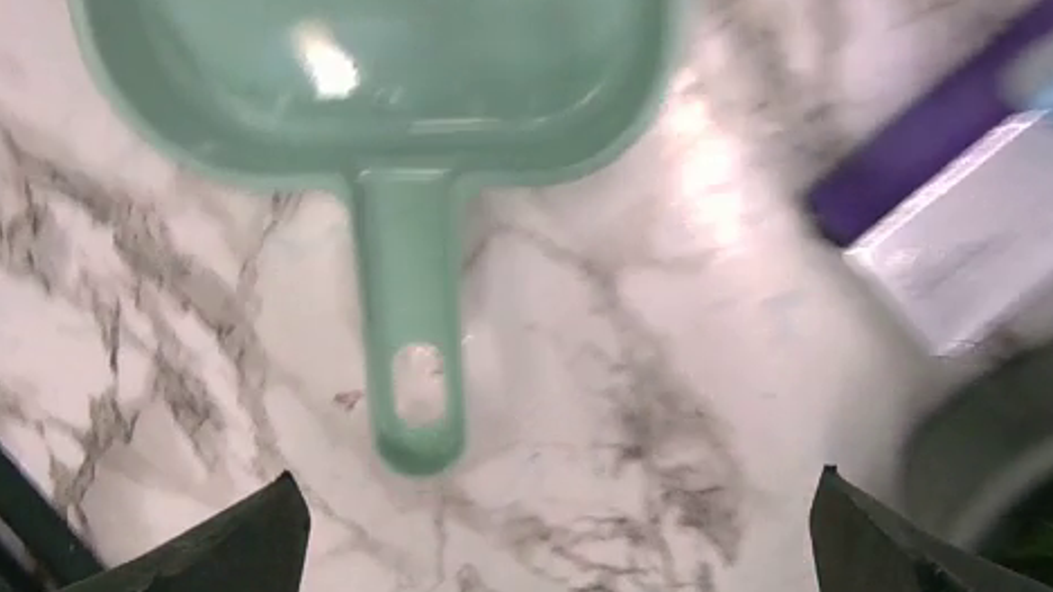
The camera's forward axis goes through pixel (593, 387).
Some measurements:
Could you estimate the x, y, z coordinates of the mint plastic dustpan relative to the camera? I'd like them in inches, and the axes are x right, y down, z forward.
(-2.0, -3.6, 8.9)
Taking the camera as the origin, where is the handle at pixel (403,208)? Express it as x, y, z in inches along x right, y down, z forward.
(-2.1, -2.0, 9.9)
